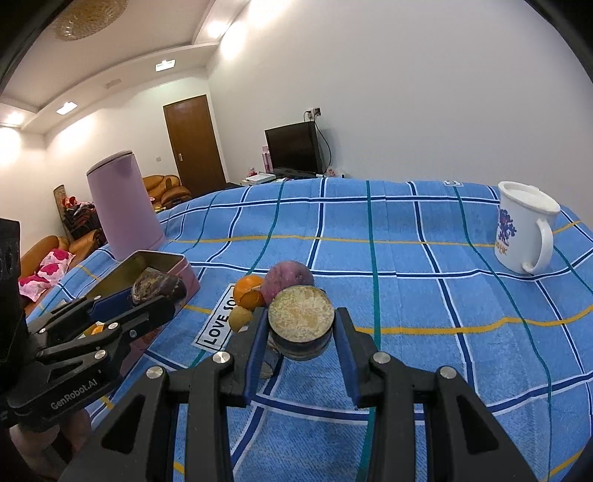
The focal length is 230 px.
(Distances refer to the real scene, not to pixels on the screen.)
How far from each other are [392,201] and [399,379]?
0.31m

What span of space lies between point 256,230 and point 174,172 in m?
4.23

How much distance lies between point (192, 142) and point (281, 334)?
4.56 metres

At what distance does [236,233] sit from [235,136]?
3.39m

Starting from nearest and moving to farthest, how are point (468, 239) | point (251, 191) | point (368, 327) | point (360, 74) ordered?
point (368, 327)
point (468, 239)
point (251, 191)
point (360, 74)

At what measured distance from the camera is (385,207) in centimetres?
32.7

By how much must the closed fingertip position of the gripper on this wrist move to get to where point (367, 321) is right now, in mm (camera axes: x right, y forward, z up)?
(59, 61, -22)

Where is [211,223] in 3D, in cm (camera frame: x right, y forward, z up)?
(-17.1, 41.6, 6.3)

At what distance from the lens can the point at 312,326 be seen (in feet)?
0.36

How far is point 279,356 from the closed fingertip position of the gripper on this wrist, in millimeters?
65

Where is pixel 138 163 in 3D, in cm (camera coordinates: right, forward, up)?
(-292.4, 312.5, 167.7)

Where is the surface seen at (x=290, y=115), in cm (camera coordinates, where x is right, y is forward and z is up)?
(-8.2, 188.1, 133.3)

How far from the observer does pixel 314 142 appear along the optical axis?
1624mm

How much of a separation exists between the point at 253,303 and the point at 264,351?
4.62 inches

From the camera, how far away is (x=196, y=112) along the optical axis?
132.79 inches

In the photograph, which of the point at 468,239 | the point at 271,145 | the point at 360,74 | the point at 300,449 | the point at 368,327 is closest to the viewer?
the point at 300,449

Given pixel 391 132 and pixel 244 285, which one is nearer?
pixel 244 285

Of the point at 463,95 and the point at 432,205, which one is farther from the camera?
the point at 463,95

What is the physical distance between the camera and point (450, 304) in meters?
0.18

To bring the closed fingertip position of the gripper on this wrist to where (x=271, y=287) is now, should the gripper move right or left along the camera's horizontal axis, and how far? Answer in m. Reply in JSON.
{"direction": "left", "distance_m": 0.026}

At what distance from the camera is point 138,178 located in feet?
1.21

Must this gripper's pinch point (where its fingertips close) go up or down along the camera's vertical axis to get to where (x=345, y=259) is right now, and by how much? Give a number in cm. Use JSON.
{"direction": "up", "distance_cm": 3.2}

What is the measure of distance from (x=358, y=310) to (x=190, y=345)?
169 mm

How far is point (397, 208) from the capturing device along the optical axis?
0.32 metres

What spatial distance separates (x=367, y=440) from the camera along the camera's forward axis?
4.00 inches

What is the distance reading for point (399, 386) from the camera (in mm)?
60

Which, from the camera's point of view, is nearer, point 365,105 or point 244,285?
point 244,285
